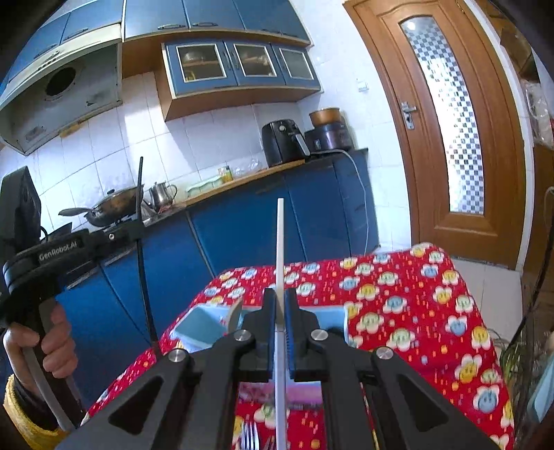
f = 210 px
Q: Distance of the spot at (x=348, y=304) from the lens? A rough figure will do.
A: 324 mm
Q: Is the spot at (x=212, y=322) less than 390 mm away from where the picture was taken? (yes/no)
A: Yes
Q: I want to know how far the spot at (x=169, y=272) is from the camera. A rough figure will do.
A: 697 mm
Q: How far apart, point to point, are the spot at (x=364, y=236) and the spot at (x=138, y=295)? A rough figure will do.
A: 1385 mm
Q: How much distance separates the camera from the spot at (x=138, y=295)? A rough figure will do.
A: 630 mm
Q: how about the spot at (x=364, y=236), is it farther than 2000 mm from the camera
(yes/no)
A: No
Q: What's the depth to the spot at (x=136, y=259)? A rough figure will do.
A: 617 mm
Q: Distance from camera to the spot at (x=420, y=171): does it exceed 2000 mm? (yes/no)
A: No
